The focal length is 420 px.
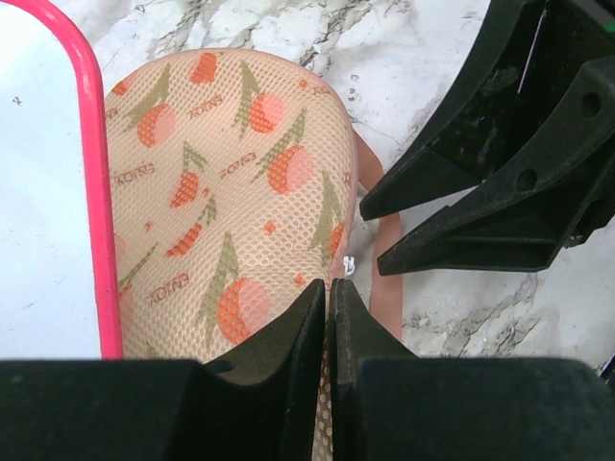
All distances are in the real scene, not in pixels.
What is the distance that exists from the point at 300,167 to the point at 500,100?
9.5 cm

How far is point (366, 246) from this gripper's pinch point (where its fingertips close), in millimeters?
133

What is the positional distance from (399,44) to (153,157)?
0.690 ft

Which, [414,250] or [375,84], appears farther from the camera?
[375,84]

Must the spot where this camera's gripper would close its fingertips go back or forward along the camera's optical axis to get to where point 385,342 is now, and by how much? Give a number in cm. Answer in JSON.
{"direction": "back", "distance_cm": 6.3}

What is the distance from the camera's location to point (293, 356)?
0.263 ft

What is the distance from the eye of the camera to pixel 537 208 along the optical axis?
6.69 inches

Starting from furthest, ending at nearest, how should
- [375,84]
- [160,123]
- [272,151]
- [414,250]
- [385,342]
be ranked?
1. [375,84]
2. [160,123]
3. [272,151]
4. [414,250]
5. [385,342]

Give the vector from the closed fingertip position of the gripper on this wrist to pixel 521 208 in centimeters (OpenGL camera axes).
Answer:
(8.3, 3.0, -2.0)

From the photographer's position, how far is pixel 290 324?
0.326 ft

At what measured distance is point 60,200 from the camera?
0.437ft

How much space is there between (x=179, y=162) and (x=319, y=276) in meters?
0.108

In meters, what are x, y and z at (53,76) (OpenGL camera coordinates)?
(-0.072, 0.044, -0.126)

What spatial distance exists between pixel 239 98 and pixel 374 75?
12.8 centimetres

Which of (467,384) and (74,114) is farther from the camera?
(74,114)

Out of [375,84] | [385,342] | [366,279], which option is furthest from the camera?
[375,84]

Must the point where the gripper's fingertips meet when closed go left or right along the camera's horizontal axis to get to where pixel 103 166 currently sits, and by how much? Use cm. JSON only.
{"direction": "left", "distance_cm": 6.9}

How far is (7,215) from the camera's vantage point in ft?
0.436

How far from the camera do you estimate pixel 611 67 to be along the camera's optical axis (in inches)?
4.61

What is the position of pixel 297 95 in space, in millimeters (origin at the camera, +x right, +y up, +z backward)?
(-5, 72, -225)

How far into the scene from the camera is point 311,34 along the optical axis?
32.4cm

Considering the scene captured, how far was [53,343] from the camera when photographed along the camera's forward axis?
0.465ft

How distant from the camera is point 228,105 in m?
0.237

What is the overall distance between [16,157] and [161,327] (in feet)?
0.269

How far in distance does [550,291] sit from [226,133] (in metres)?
0.238

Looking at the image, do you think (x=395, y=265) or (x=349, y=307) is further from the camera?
(x=395, y=265)

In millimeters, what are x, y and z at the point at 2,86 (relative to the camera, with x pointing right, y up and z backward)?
(-85, 40, -126)
